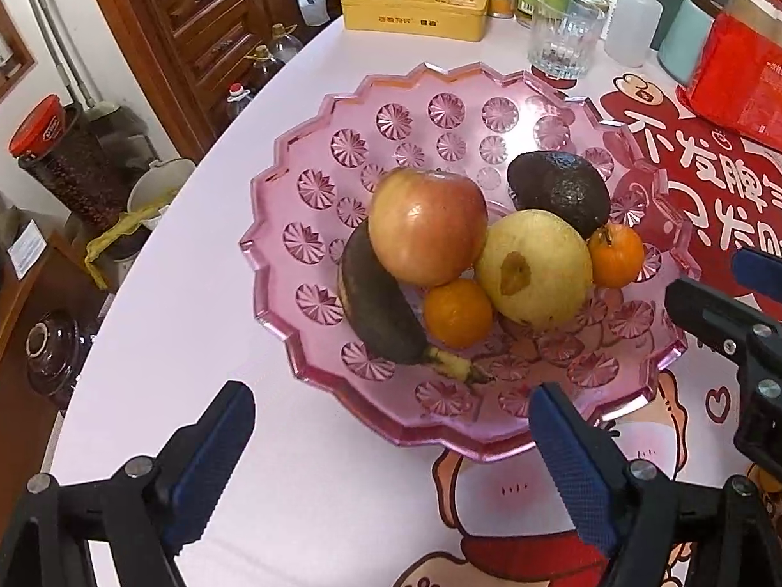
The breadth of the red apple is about 0.064 m.
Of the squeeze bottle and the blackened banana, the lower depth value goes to the blackened banana.
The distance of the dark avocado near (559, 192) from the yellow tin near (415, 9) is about 0.335 m.
